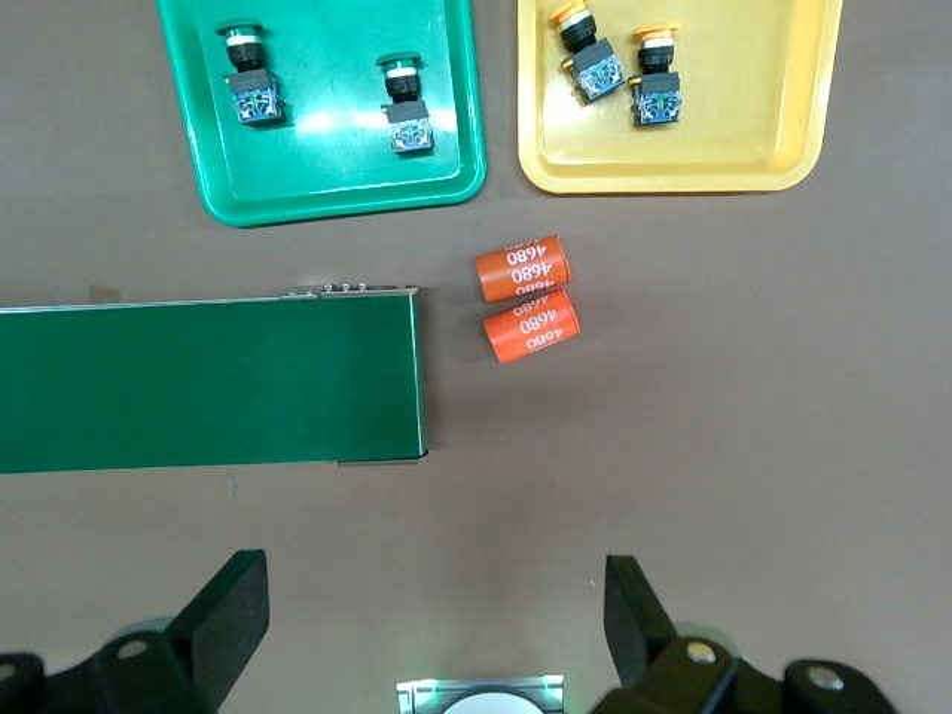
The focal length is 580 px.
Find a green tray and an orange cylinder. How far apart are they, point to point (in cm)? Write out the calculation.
Green tray: pixel (322, 164), depth ≈ 52.2 cm
Orange cylinder: pixel (533, 267), depth ≈ 51.5 cm
Difference in the image plane ≈ 21.3 cm
Depth difference = 52.2 − 51.5 = 0.7 cm
Total distance = √(difference in the image plane² + depth difference²) = √(21.3² + 0.7²) = 21.3 cm
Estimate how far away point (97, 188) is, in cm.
52.4
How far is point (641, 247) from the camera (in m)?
0.548
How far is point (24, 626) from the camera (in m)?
0.651
